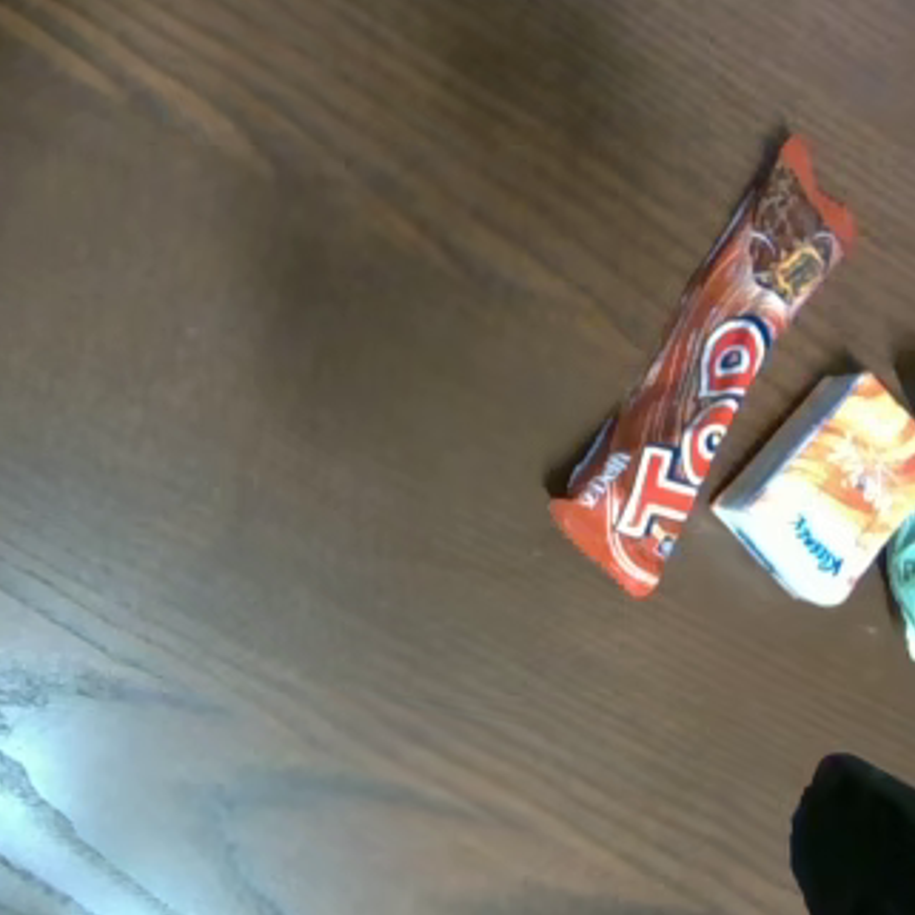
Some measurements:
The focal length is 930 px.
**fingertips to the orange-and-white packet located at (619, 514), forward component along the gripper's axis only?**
About 21.7 cm

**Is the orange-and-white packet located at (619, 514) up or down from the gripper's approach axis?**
Down

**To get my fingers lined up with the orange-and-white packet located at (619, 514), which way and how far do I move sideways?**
Right: 9.4 cm

